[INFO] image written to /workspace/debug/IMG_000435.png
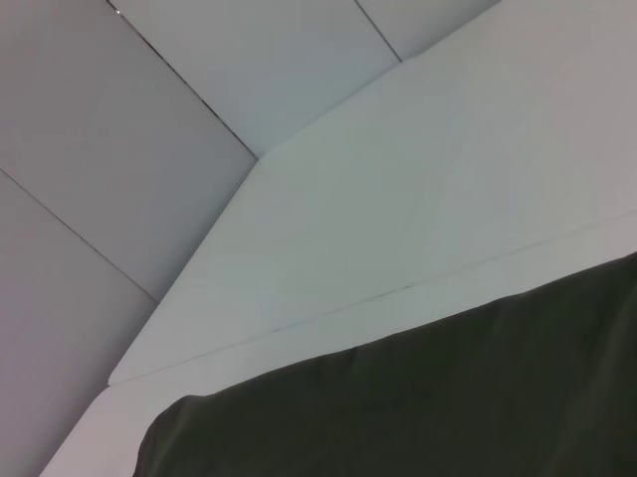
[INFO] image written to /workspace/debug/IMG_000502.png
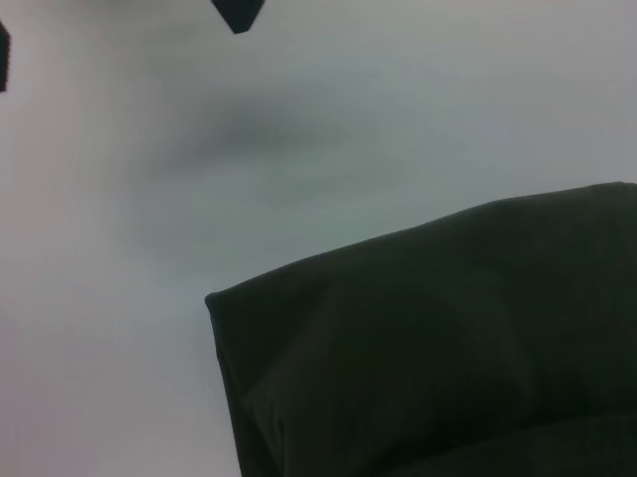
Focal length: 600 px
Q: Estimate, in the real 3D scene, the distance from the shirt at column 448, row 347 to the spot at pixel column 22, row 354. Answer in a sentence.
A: Between the shirt at column 448, row 347 and the spot at pixel column 22, row 354, the distance is 20.3 centimetres.
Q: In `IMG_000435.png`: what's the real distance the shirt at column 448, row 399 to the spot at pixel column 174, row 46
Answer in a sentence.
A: In the real scene, the shirt at column 448, row 399 and the spot at pixel column 174, row 46 are separated by 99.4 centimetres, point to point.
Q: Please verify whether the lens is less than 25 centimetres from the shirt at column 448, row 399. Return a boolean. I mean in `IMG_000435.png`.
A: false
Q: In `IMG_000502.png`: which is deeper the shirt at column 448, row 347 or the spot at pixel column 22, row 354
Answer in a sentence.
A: Comparing the spot at pixel column 22, row 354 and the shirt at column 448, row 347, the more distant object is the spot at pixel column 22, row 354.
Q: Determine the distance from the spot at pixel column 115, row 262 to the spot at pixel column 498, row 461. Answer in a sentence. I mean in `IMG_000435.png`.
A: The real-world distance between the spot at pixel column 115, row 262 and the spot at pixel column 498, row 461 is approximately 85.3 centimetres.
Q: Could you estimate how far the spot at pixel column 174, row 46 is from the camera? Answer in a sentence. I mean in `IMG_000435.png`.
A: The spot at pixel column 174, row 46 sits 116.7 centimetres from the camera.
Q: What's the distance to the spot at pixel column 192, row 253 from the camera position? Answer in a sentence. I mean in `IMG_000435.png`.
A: The distance from the camera to the spot at pixel column 192, row 253 comes out to 114.3 centimetres.
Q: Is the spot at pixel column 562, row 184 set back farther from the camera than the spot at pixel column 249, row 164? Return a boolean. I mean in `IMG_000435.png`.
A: false
